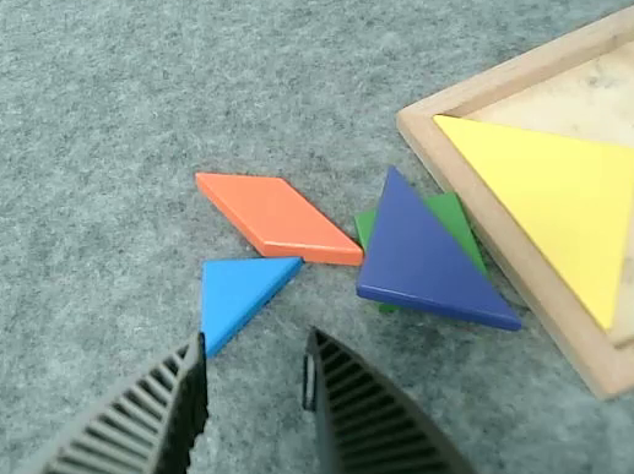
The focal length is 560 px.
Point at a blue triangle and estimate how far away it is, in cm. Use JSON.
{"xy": [417, 267], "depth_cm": 16.3}
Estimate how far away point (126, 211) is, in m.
0.202
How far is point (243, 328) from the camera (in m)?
0.177
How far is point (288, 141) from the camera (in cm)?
20.9
